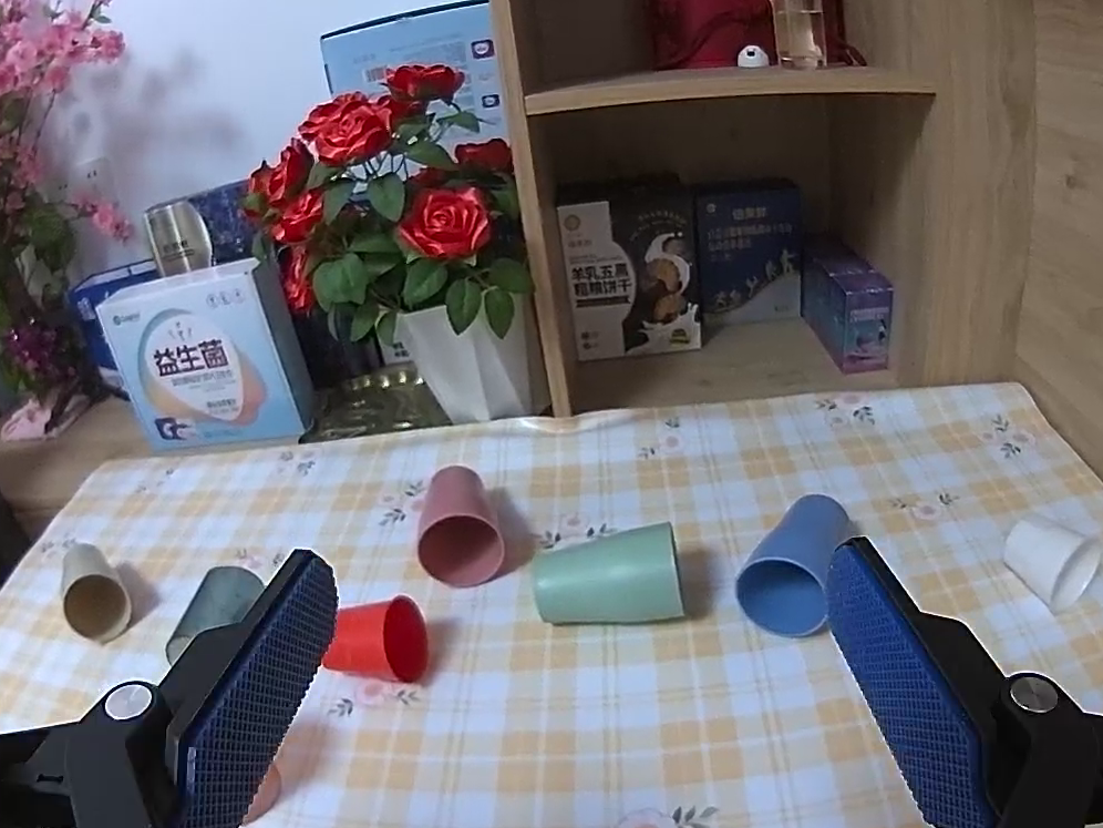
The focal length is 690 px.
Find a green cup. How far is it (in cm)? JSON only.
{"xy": [626, 575], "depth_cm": 46.0}
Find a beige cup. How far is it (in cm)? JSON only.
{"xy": [96, 601], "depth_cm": 52.1}
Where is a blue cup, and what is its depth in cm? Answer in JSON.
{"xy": [780, 585], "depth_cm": 47.8}
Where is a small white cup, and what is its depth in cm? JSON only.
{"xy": [1057, 561], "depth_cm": 39.8}
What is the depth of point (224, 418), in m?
0.846
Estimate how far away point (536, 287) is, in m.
0.666
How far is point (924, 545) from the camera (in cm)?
50.5
